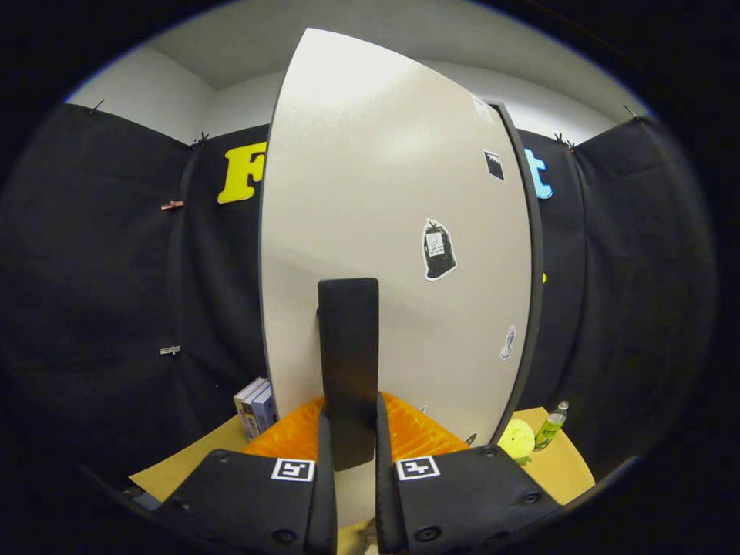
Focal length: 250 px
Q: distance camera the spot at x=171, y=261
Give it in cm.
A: 77.0
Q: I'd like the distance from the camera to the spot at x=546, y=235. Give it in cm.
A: 78.0
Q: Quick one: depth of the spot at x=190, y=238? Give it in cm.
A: 80.2
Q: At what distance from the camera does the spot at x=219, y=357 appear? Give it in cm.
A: 82.7
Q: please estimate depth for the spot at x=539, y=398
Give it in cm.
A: 80.4
